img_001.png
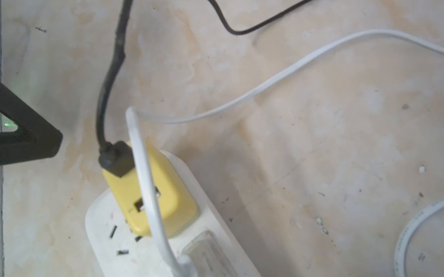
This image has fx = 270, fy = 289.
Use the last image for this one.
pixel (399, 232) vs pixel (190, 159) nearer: pixel (399, 232)
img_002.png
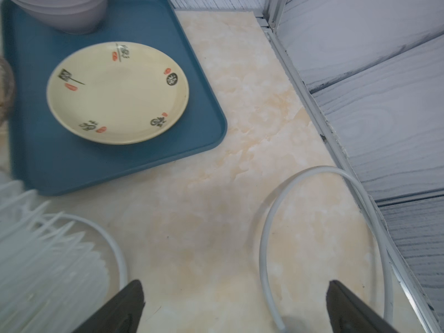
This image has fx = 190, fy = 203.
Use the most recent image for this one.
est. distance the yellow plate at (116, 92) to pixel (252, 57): 22.0 cm
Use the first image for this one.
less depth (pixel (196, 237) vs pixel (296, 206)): pixel (196, 237)
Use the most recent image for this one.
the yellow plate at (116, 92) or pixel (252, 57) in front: the yellow plate at (116, 92)
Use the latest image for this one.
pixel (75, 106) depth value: 21.7 cm
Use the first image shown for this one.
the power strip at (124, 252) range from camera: 16.6 cm
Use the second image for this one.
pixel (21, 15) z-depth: 28.2 cm
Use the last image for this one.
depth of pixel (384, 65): 24.9 cm
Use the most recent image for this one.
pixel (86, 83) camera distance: 22.9 cm
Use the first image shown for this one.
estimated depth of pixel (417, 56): 18.0 cm
